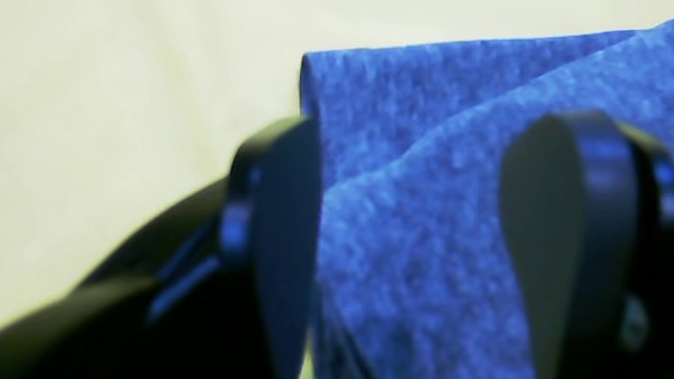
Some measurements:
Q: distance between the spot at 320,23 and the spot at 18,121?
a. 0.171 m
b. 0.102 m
b. 0.102 m
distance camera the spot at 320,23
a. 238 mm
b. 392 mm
a. 238 mm
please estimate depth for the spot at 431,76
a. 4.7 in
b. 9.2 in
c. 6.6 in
b. 9.2 in
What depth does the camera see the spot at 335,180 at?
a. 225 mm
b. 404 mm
a. 225 mm
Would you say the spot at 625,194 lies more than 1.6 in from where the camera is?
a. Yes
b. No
a. Yes
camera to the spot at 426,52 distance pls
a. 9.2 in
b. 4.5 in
a. 9.2 in
